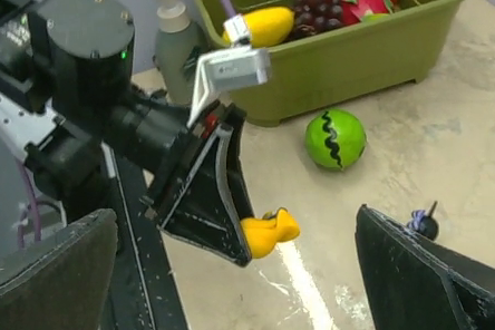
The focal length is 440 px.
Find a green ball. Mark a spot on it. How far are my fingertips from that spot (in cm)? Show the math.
Where the fingertips would meet: at (234, 215), depth ≈ 14.9 cm
Green ball: at (334, 138), depth ≈ 56.9 cm
Forward = object depth - fingertip depth = 56.9 - 14.9 = 42.0 cm
Right of the fingertips ≈ 12.6 cm
Down from the fingertips ≈ -4.9 cm
Total distance = sqrt(forward^2 + right^2 + down^2) = sqrt(42.0^2 + 12.6^2 + (-4.9)^2) = 44.1 cm
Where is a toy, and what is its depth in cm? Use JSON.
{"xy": [269, 231], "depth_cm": 37.1}
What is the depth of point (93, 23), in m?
0.290
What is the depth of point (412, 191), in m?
0.590
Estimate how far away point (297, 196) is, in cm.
60.7
